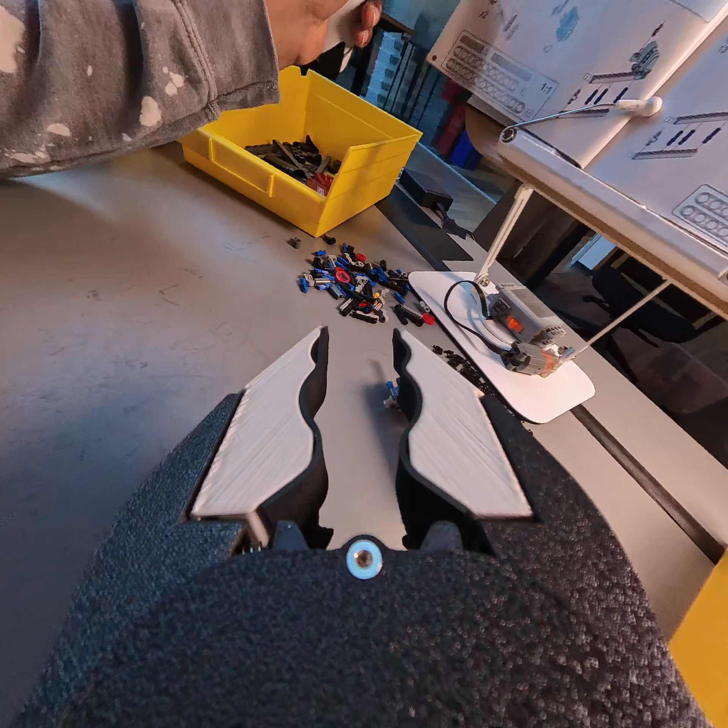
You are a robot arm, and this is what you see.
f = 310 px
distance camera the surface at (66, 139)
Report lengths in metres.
Around 0.209 metres
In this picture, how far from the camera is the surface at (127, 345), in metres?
Around 0.193 metres
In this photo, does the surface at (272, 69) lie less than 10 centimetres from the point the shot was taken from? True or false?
False
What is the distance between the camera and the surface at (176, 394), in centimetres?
Around 18.4 centimetres
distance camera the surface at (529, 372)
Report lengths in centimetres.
Around 32.2 centimetres
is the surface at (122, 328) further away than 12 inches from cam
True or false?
False
